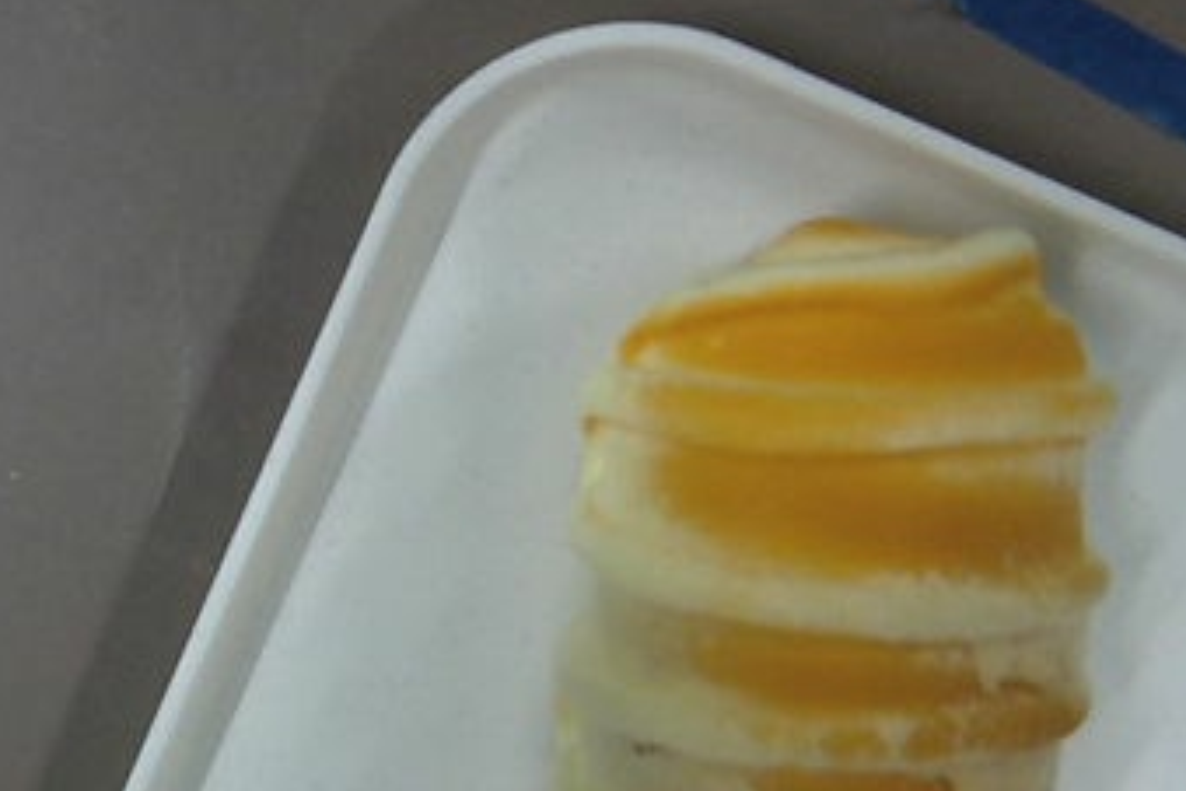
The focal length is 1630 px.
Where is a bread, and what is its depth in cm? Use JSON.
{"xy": [837, 659], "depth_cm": 19.0}
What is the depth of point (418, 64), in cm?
22.1
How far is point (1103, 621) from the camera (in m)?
0.23
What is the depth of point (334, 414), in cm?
22.3
